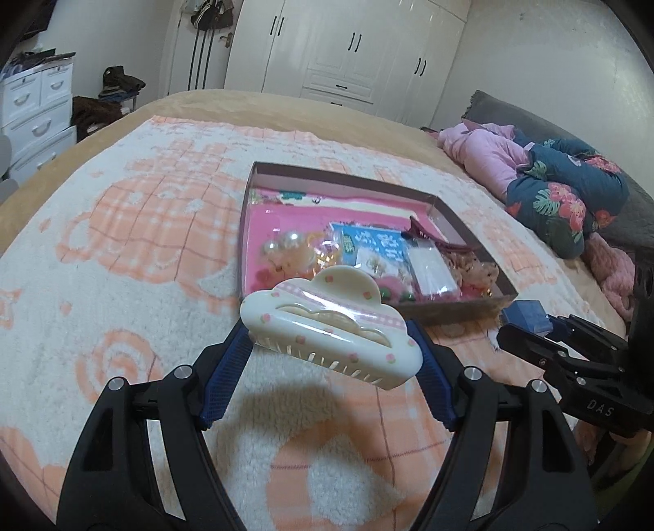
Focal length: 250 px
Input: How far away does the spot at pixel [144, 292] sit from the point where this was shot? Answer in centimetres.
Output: That's 16.2 cm.
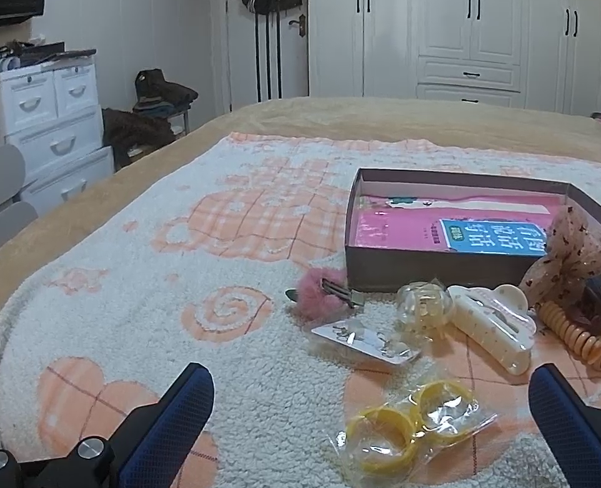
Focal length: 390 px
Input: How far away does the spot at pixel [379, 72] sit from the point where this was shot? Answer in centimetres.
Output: That's 260.2 cm.
